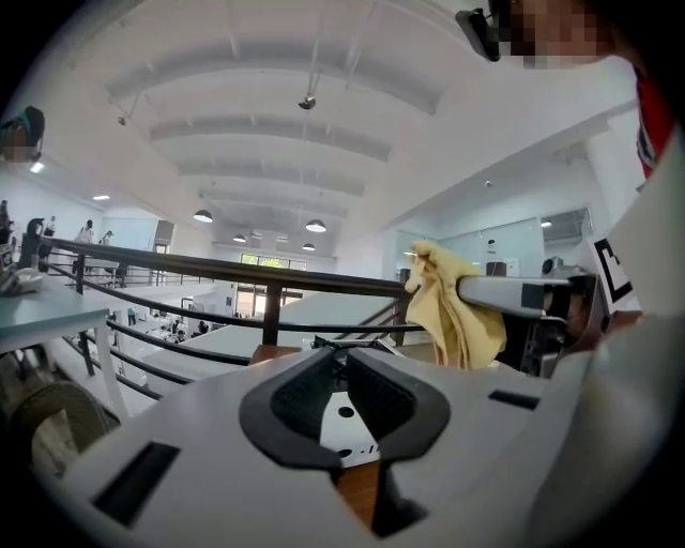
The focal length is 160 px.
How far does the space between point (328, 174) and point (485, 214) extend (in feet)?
12.866

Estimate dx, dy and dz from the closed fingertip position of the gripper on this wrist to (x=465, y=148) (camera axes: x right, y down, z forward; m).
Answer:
(1.540, -1.576, 1.302)

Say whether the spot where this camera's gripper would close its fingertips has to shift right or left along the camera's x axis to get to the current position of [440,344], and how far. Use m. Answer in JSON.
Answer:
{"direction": "right", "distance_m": 0.091}

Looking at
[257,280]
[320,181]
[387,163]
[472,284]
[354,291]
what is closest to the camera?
[472,284]

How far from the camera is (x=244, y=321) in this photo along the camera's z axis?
0.594 meters

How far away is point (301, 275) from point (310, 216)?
5.815 meters

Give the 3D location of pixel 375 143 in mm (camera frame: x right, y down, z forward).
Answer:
(746, -2707, 2885)

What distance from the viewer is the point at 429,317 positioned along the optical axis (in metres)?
0.142

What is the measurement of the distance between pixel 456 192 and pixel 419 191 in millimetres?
645

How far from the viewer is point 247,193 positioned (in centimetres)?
453.5

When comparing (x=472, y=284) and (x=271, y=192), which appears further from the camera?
(x=271, y=192)

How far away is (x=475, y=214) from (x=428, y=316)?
4.223m

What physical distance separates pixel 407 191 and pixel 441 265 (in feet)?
10.058

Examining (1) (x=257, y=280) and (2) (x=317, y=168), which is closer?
(1) (x=257, y=280)

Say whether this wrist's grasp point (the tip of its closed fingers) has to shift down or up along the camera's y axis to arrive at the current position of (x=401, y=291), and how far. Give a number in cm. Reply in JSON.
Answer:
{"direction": "down", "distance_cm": 5.0}

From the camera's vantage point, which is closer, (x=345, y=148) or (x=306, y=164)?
(x=345, y=148)

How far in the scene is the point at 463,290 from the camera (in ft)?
0.416

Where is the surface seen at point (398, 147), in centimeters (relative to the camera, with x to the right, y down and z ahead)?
(123.3, -260.9, 280.7)

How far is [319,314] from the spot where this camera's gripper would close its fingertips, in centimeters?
223.0

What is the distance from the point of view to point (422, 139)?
84.71 inches

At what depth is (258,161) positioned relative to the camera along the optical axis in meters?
3.372

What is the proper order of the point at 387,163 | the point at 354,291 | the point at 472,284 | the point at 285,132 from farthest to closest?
the point at 387,163, the point at 285,132, the point at 354,291, the point at 472,284

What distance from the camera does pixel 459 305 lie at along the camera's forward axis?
5.01 inches

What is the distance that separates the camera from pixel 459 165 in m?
1.531

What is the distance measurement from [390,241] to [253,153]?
3.946 m

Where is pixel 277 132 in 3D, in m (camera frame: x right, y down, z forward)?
(-1.261, -2.809, 2.552)

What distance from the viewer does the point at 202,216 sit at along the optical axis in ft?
11.211
